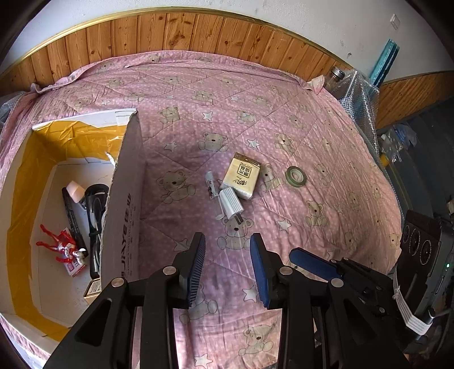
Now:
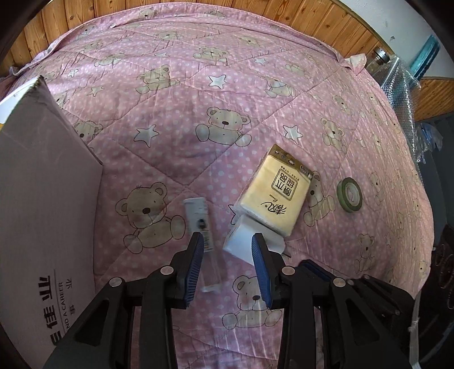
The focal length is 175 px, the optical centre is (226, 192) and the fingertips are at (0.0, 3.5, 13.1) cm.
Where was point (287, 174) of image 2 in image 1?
[245, 165]
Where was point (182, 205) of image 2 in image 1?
[193, 179]
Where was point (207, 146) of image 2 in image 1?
[204, 152]
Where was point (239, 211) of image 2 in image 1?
[222, 182]
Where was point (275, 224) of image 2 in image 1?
[242, 190]
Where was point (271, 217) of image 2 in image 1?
[239, 187]
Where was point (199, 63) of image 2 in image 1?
[196, 104]
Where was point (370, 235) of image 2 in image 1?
[317, 202]
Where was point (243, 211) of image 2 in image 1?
[224, 184]
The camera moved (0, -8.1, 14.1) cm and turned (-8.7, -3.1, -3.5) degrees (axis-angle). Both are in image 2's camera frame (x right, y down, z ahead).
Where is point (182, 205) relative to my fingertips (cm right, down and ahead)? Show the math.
Same point in image 1: (193, 179)
Lens distortion: small
Without the rotation = (193, 179) rotated by (8.7, 3.1, 3.5) degrees = (204, 150)
Parallax in y = 150 - 205 = -55 px
Pixels from centre = 150 - 192 = -42 px
Depth = (focal length * move down - pixels from centre * move ahead) / parallax = (175 * (-8.1) - (-42) * 14.1) / (-55) = (-1417.5 - (-592.2)) / (-55) = -825.3 / (-55) = 15.0 cm
Right of the camera = (x - centre x) * depth / focal length = (182 - 226) * 15.0 / 175 = -3.8 cm
Down from the camera = (y - centre y) * depth / focal length = (205 - 192) * 15.0 / 175 = 1.1 cm
Offset = (right, down, depth) - fingertips = (-3.8, 1.1, 15.0) - (0.0, 3.5, 13.1) = (-3.8, -2.4, 1.9) cm
Between the fingers? no
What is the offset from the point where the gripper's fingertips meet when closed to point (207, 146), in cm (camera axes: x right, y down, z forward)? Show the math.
Same point in image 1: (204, 152)
Lens distortion: small
Without the rotation = (204, 152) rotated by (8.7, 3.1, 3.5) degrees = (216, 122)
Parallax in y = 122 - 146 = -24 px
Pixels from centre = 122 - 192 = -70 px
Depth = (focal length * move down - pixels from centre * move ahead) / parallax = (175 * (-8.1) - (-70) * 14.1) / (-24) = (-1417.5 - (-987)) / (-24) = -430.5 / (-24) = 17.9 cm
Right of the camera = (x - centre x) * depth / focal length = (207 - 226) * 17.9 / 175 = -1.9 cm
Down from the camera = (y - centre y) * depth / focal length = (146 - 192) * 17.9 / 175 = -4.7 cm
Offset = (right, down, depth) - fingertips = (-1.9, -4.7, 17.9) - (0.0, 3.5, 13.1) = (-1.9, -8.2, 4.8) cm
Between the fingers? no
